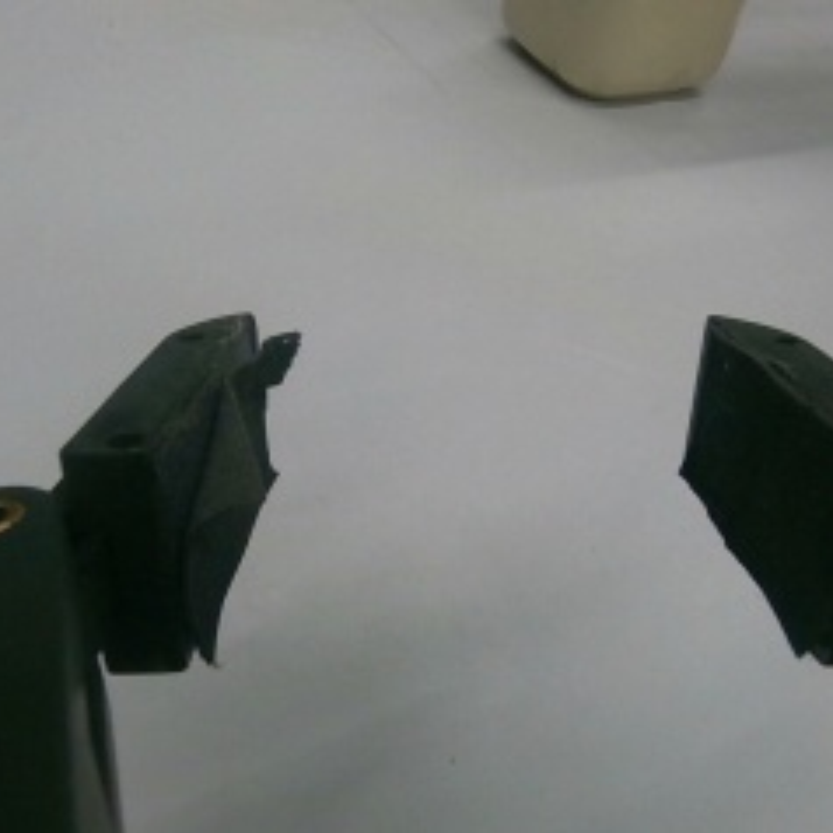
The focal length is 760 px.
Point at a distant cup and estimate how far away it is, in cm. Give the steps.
Location: (617, 43)
Opposite edges: (523, 50), (726, 50)
Apparent size = 726 - 523 = 203 px
Physical size ~ 8.5 cm
Distance from the camera = focal length * physical size / apparent size = 760 * 8.5 / 203 = 31.8 cm
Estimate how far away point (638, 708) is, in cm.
14.2
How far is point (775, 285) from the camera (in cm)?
24.6
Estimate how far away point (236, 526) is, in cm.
9.6
